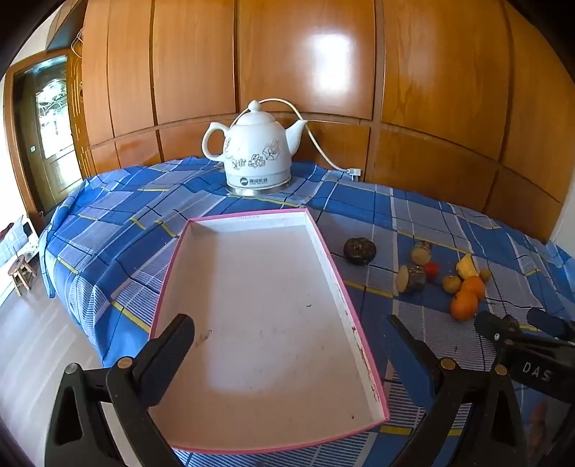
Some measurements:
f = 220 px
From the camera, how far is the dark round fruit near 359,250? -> 10.8 inches
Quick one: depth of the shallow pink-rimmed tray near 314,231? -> 11.5 inches
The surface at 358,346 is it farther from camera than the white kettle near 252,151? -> no
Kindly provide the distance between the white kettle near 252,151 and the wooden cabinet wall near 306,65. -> 11.6 inches
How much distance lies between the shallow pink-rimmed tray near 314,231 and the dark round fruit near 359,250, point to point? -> 2.6 inches
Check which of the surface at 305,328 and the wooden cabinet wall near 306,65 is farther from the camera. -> the wooden cabinet wall near 306,65
